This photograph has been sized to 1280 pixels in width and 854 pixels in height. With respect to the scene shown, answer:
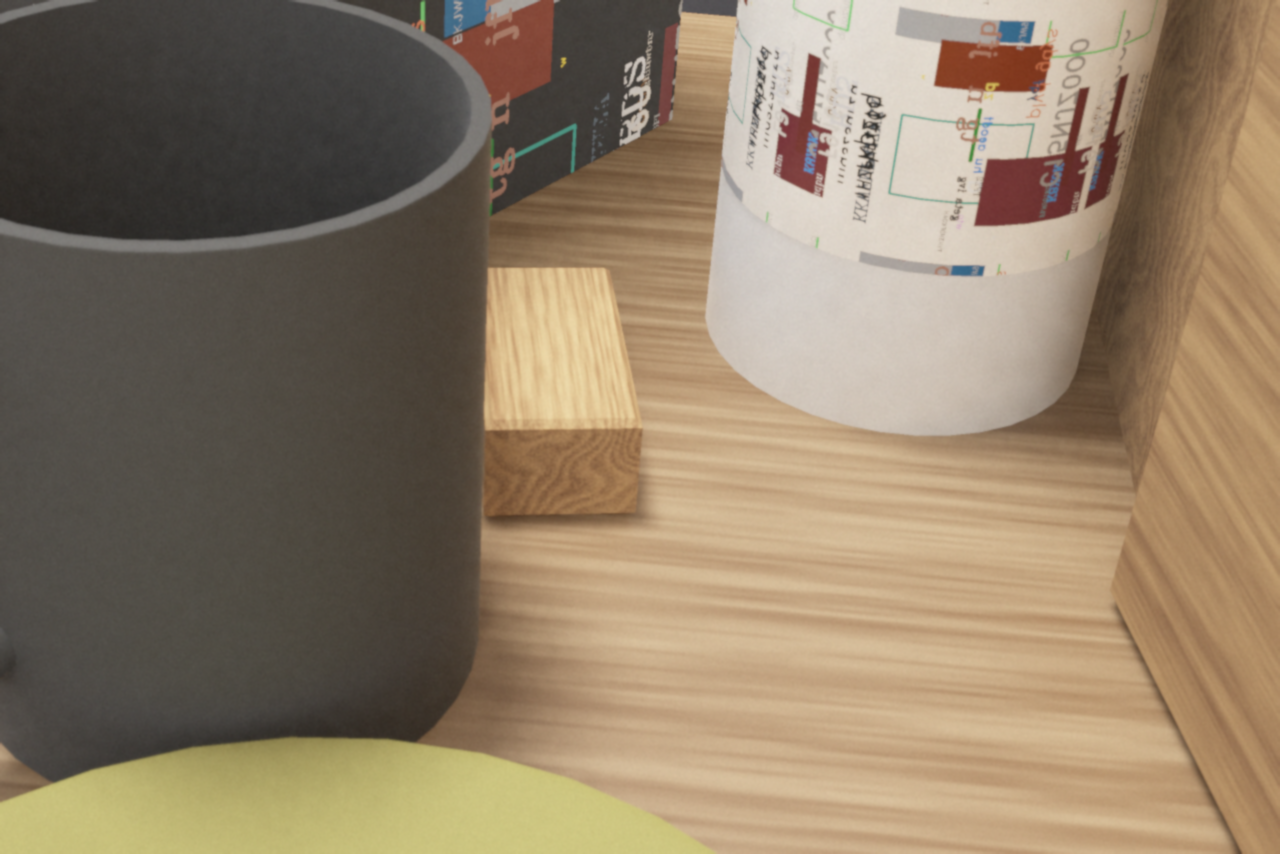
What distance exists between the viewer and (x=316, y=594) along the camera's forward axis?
273 mm

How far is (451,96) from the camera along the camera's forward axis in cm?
28.8

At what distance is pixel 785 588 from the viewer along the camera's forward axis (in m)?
0.348

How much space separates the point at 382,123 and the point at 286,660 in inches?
3.65

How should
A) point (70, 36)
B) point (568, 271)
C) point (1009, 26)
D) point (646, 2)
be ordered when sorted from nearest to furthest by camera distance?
point (70, 36), point (1009, 26), point (568, 271), point (646, 2)

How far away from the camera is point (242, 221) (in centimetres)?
32.7

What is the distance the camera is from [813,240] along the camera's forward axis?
1.233 feet

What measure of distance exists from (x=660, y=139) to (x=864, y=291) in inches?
5.66

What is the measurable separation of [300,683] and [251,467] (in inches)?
1.70

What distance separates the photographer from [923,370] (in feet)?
1.260

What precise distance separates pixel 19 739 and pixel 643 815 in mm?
104

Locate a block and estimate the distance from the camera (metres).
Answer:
[557,396], 0.354 metres

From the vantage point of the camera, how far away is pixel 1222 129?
0.345 m

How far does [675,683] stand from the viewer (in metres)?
0.324

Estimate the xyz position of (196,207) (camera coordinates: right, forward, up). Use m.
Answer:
(-0.079, 0.324, 0.039)

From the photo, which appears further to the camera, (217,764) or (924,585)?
(924,585)

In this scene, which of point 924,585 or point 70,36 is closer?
point 70,36

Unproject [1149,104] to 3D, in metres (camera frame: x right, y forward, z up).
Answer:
(0.115, 0.410, 0.073)
